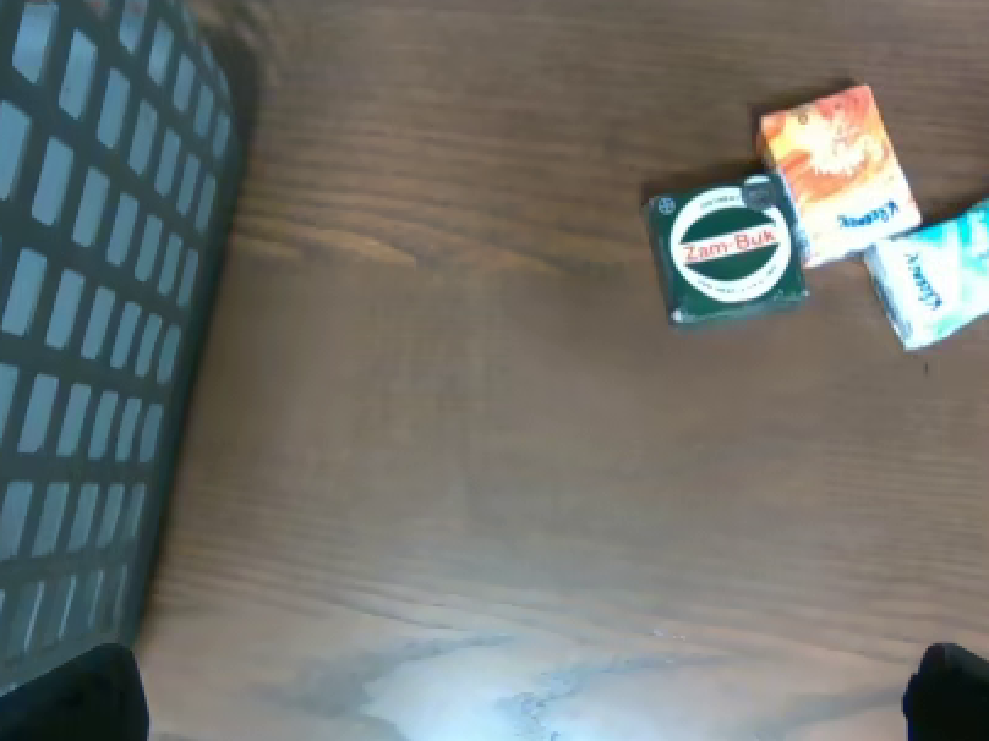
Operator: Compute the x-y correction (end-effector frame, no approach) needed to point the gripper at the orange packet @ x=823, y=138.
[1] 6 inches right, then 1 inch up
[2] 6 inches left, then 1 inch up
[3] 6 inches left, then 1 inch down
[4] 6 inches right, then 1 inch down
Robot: [1] 6 inches right, then 1 inch up
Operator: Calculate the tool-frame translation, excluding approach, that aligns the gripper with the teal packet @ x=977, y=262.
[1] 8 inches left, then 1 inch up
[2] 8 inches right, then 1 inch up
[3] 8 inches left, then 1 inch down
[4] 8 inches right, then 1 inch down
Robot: [4] 8 inches right, then 1 inch down
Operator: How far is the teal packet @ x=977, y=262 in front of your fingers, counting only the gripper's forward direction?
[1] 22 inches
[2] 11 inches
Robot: [2] 11 inches
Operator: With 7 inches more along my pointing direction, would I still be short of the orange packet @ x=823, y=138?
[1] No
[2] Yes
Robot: [2] Yes
